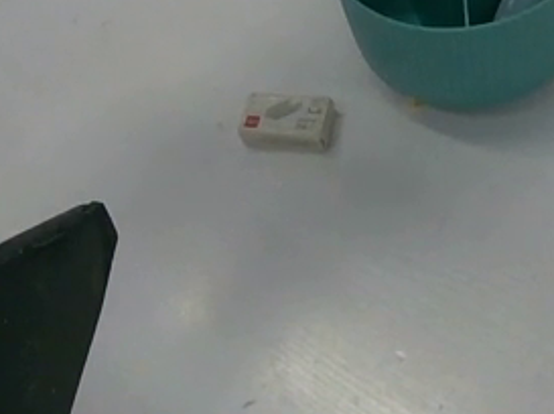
> Measure the width of the white eraser at (x=277, y=120) from the image. Use inches. Return JSON.
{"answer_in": 1.3}
> I'm curious how long the white eraser at (x=277, y=120) is. Use inches. Return JSON.
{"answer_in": 2.2}
